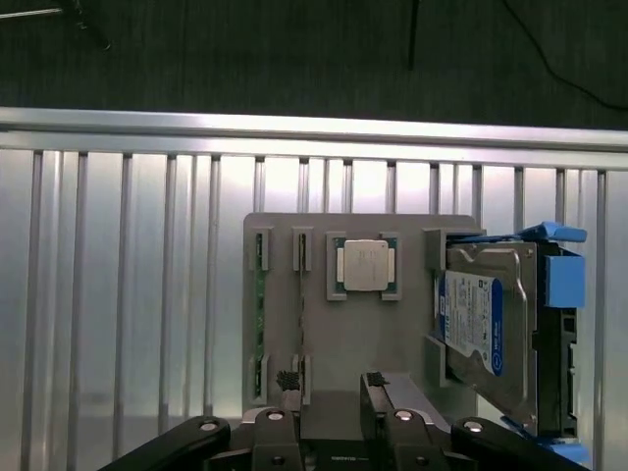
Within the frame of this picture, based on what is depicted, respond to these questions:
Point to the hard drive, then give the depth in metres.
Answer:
(471, 324), 0.266 metres

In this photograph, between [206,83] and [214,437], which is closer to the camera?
[214,437]

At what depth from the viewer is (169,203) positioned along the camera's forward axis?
348mm

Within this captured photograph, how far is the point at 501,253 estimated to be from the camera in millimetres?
228

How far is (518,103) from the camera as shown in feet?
4.082

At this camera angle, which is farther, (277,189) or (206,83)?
(206,83)

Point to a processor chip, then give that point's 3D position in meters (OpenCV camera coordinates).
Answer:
[367, 266], at (0.046, 0.022, 0.328)

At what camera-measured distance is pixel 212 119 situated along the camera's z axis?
34.9 cm

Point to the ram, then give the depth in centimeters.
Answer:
(260, 324), 32.8 centimeters

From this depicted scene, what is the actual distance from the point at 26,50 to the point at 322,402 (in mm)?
1427

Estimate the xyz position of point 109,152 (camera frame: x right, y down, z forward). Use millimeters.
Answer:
(-184, -79, 346)

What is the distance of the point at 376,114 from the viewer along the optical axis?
1216 mm

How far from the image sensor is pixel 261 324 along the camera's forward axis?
0.331 metres

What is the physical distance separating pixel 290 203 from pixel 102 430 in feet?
0.860

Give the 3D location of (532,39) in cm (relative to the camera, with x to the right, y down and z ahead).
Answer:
(72.3, -66.1, 126.0)

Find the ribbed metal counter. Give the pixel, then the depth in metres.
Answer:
[129, 295], 0.343 metres

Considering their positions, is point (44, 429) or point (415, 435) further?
point (44, 429)

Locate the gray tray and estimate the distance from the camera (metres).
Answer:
(343, 338), 0.339 metres

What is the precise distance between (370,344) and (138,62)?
1221 mm

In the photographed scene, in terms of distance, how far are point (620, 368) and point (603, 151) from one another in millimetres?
205

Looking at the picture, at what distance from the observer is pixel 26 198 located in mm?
341

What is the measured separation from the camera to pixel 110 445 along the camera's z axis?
1.112 feet
